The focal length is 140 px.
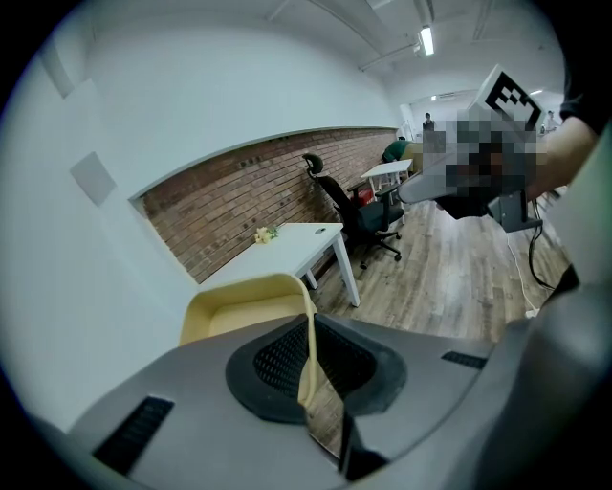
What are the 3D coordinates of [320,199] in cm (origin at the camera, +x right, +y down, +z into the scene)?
(13.5, -47.5, 148.6)

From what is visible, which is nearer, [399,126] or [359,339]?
[359,339]

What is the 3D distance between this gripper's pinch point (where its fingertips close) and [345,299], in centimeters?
123.9

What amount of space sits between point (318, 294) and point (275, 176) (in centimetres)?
115.9

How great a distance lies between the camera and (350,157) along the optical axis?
1.789 m

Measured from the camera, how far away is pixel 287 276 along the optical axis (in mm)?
133

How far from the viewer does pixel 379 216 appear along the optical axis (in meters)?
1.210

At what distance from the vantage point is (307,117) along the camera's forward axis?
1096 millimetres

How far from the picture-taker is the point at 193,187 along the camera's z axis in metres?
0.745

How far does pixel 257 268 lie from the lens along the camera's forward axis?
718 millimetres

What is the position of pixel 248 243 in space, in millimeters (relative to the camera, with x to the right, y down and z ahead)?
(-449, -6, 1036)

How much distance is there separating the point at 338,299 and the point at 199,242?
3.908ft

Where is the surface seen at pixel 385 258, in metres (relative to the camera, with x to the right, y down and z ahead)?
(0.822, 0.154, 1.417)

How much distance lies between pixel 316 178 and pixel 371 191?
1055 millimetres

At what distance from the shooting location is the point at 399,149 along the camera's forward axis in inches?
74.43

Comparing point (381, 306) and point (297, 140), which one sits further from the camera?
point (297, 140)

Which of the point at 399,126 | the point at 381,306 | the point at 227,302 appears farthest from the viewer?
the point at 399,126

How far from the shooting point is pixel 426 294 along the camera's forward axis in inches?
35.88

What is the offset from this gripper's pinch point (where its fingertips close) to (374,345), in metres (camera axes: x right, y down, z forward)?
(0.025, -0.004, -0.051)

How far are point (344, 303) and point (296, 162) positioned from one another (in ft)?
4.452

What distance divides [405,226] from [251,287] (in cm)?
211.1

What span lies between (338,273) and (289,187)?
1.010m

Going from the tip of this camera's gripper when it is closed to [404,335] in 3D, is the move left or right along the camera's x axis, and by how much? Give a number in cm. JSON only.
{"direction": "right", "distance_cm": 4.5}

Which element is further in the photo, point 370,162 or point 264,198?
point 370,162

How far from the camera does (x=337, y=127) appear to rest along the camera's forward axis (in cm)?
140.0

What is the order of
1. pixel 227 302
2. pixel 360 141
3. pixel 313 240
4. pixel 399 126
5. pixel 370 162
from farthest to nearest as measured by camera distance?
pixel 399 126 → pixel 370 162 → pixel 360 141 → pixel 313 240 → pixel 227 302

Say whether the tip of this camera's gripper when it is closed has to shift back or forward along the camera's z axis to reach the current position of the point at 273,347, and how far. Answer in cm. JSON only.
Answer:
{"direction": "back", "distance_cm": 4.5}
